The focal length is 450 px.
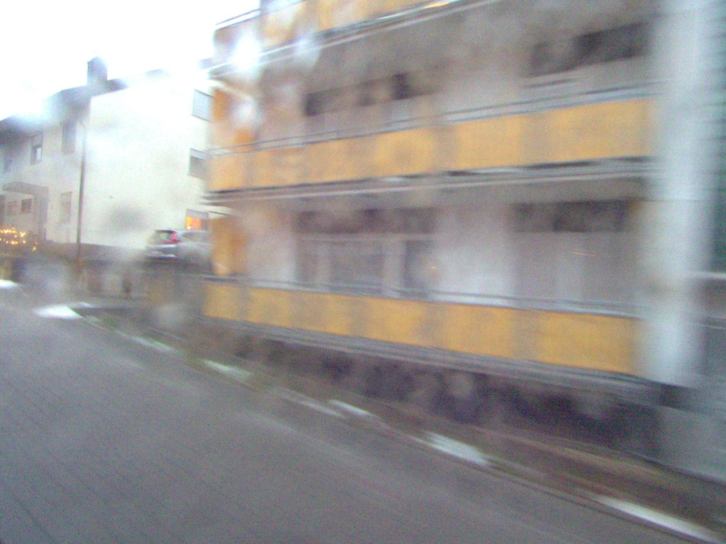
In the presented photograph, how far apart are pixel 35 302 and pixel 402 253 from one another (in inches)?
291

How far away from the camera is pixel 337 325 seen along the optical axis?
8.38 metres

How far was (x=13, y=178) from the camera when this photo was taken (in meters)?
23.6

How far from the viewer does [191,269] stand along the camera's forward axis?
15.9 metres

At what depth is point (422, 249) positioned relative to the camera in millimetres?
9579

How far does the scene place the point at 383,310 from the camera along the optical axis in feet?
25.8

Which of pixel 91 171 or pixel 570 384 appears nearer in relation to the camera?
pixel 570 384

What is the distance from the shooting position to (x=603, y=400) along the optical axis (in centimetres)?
732

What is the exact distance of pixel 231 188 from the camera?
10.0 m

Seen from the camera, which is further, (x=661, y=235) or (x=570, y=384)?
(x=661, y=235)

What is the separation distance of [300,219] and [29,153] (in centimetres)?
1883

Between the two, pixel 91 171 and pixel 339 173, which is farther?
pixel 91 171

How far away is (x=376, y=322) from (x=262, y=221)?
17.0 ft

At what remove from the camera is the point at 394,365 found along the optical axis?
9423 millimetres

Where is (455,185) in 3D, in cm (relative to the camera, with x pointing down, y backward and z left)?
(-136, -728, -151)

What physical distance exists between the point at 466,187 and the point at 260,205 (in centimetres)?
510

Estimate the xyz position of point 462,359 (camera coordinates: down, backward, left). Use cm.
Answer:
(134, -707, -159)

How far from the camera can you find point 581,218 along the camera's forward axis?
7.56 metres

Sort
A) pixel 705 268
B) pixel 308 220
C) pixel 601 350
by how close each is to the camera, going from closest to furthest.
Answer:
1. pixel 601 350
2. pixel 705 268
3. pixel 308 220

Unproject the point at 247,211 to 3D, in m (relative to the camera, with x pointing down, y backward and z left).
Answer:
(-1.47, -11.57, 2.93)

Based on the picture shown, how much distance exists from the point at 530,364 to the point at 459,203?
3.43 m

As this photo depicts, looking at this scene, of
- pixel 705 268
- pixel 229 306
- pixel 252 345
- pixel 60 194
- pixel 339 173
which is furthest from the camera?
pixel 60 194

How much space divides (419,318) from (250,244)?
5941 millimetres
